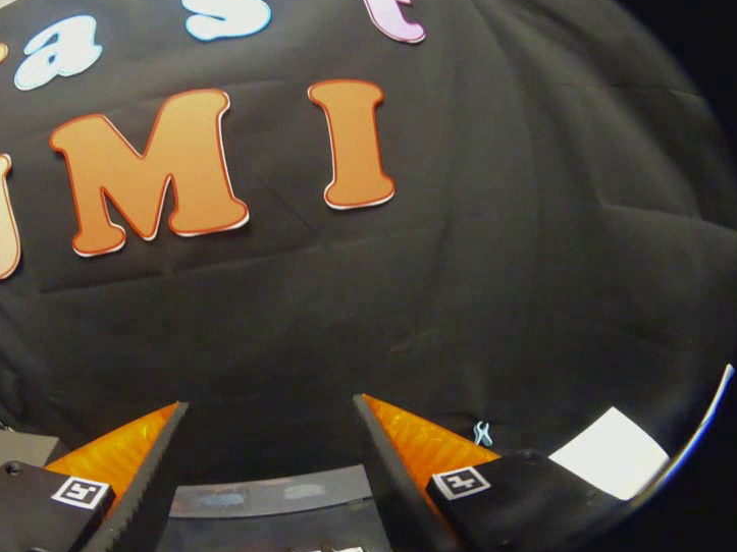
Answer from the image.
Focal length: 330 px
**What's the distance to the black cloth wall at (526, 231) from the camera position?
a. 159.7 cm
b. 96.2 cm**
b.

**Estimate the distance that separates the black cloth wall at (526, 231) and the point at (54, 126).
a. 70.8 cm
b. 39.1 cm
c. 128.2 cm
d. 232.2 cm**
c.

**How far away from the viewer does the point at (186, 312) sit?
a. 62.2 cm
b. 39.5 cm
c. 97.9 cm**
a.

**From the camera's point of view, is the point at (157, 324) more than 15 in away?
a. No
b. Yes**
b.

